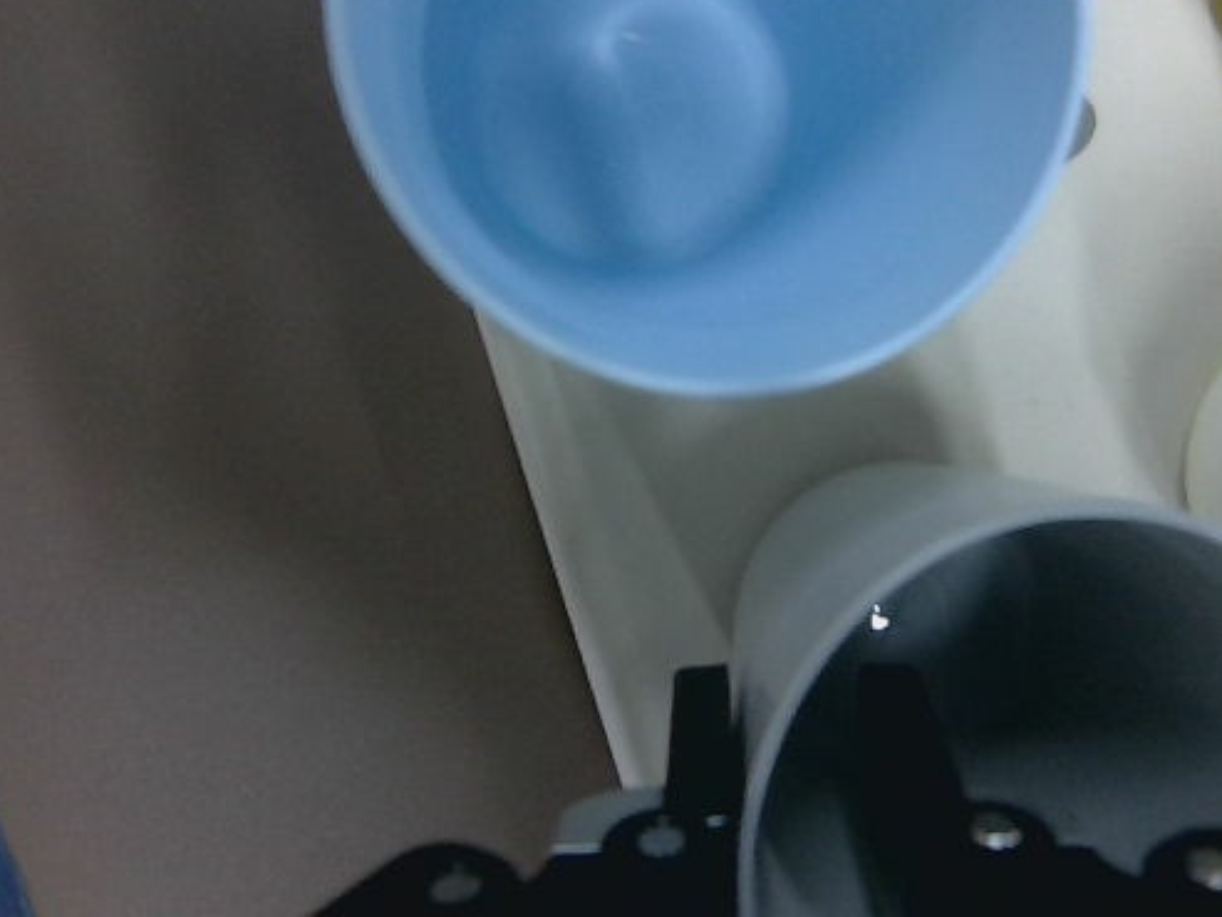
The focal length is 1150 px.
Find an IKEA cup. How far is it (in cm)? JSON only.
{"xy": [710, 11], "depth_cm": 18.6}
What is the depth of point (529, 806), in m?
0.198
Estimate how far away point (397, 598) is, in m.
0.191
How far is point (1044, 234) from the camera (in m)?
0.208
